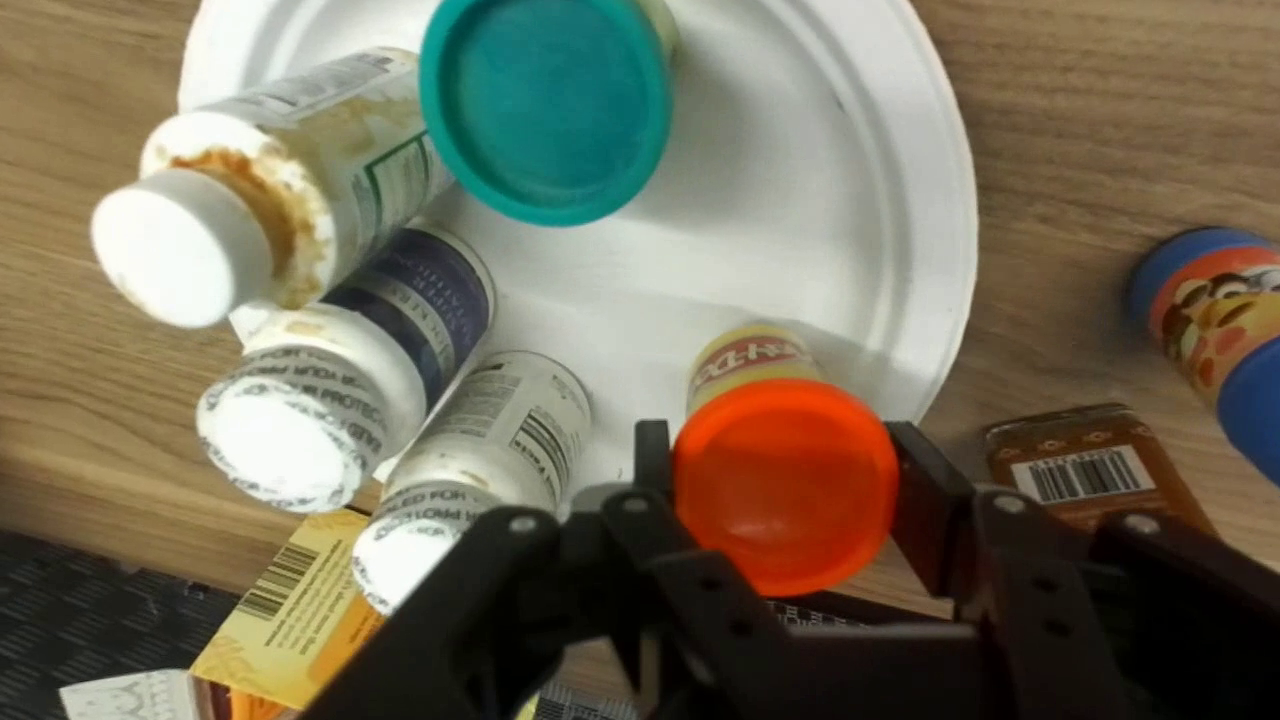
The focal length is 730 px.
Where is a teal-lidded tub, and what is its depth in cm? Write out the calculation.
Pixel: (546, 111)
Opposite edges: (423, 114), (671, 114)
Apparent size = 671 − 423 = 248 px
True size ≈ 5.0 cm
Distance from the camera = focal length × true size ÷ apparent size = 730 × 5.0 ÷ 248 = 14.7 cm
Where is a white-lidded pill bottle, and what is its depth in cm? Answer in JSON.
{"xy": [310, 191], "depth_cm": 13.9}
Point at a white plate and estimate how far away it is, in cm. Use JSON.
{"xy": [800, 199], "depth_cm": 19.8}
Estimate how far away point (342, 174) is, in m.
0.146
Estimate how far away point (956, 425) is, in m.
0.227
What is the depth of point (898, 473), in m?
0.153
